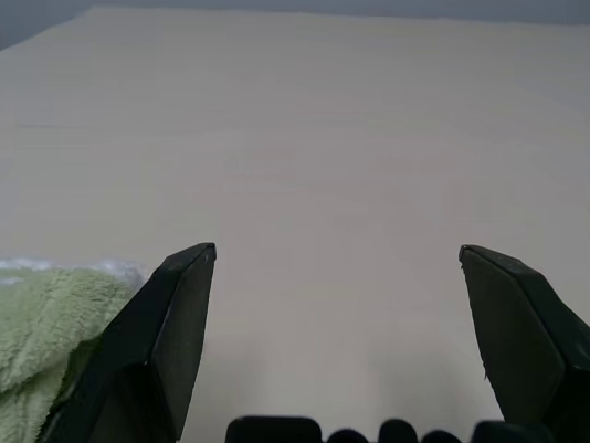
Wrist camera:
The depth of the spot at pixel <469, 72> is 54.5 cm.
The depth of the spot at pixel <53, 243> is 23.6 cm.
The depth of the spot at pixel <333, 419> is 16.0 cm.
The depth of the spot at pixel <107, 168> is 30.7 cm.
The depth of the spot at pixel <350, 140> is 36.4 cm.
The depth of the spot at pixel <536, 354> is 8.1 cm.
